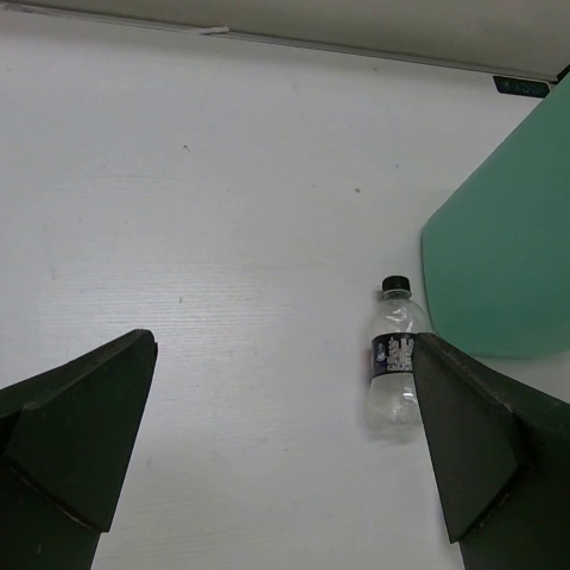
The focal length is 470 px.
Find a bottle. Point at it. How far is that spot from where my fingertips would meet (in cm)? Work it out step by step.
Where the fingertips would meet: pixel (280, 342), depth ≈ 14.9 cm
Bottle: pixel (394, 418), depth ≈ 43.4 cm
Forward = object depth - fingertip depth = 43.4 - 14.9 = 28.5 cm
Right of the fingertips ≈ 9.6 cm
Down from the fingertips ≈ 10.3 cm
Straight-line distance = √(forward² + right² + down²) = √(28.5² + 9.6² + 10.3²) = 31.8 cm
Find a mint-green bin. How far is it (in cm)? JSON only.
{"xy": [556, 252], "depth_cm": 35.2}
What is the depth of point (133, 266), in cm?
45.5
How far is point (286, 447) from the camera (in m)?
0.44
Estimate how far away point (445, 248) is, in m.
0.50
